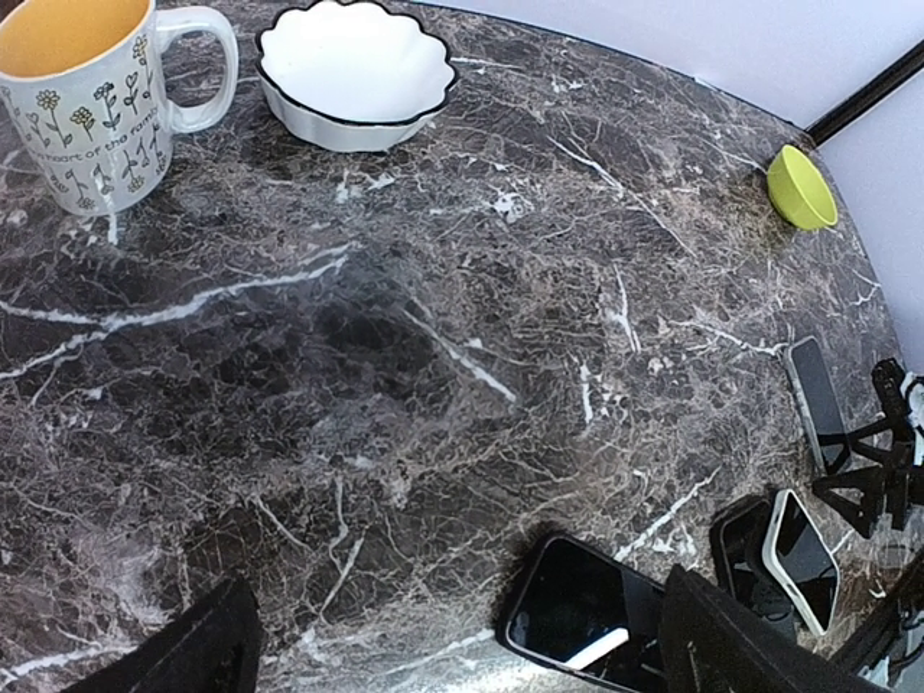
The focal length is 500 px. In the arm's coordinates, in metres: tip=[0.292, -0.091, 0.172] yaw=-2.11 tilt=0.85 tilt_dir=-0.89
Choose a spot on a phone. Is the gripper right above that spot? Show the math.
Phone: at (800, 562)
Where the gripper would land: (345, 560)
Offset right in the picture ~ 0.362 m
Offset up in the picture ~ -0.043 m
Picture right, in the arm's axes = (cos(yaw), sin(yaw)) = (cos(-2.11), sin(-2.11)) = (-0.513, -0.858)
Picture up, in the arm's axes = (-sin(yaw), cos(yaw)) = (0.858, -0.513)
Move = offset right * picture right + offset up * picture up = 0.362 * (-0.513, -0.858) + (-0.043) * (0.858, -0.513) = (-0.223, -0.289) m
Goal = tip + move = (0.292, -0.091) + (-0.223, -0.289) = (0.069, -0.380) m
Length of the move = sqrt((-0.223)**2 + (-0.289)**2) = 0.365 m
Lined up (within 0.02 m)? 0.365 >= 0.02, so no
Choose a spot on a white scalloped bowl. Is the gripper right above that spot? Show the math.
White scalloped bowl: at (354, 75)
Where the gripper would land: (345, 560)
Offset right in the picture ~ -0.021 m
Offset up in the picture ~ 0.323 m
Picture right, in the arm's axes = (cos(yaw), sin(yaw)) = (cos(-2.11), sin(-2.11)) = (-0.513, -0.858)
Picture up, in the arm's axes = (-sin(yaw), cos(yaw)) = (0.858, -0.513)
Move = offset right * picture right + offset up * picture up = -0.021 * (-0.513, -0.858) + 0.323 * (0.858, -0.513) = (0.288, -0.148) m
Goal = tip + move = (0.292, -0.091) + (0.288, -0.148) = (0.580, -0.239) m
Length of the move = sqrt(0.288**2 + (-0.148)**2) = 0.324 m
Lined up (within 0.02 m)? 0.324 >= 0.02, so no
